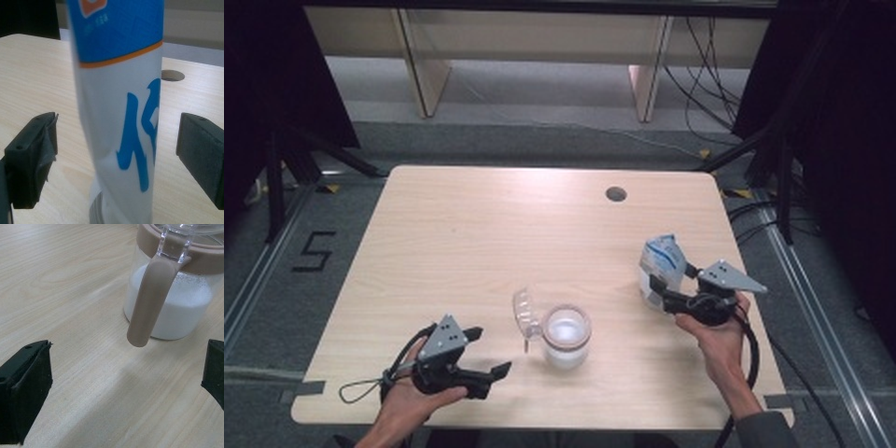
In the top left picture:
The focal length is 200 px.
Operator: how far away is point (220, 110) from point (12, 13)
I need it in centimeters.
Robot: I get 115.5 cm.
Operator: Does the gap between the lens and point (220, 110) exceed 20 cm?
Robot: yes
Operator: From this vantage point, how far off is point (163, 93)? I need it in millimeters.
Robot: The camera is 318 mm from point (163, 93).
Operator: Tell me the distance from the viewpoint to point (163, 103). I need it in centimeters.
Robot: Its depth is about 29.5 cm.
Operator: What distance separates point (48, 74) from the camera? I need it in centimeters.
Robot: 38.1 cm.
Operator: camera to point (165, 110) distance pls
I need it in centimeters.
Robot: Somewhere near 28.2 cm.
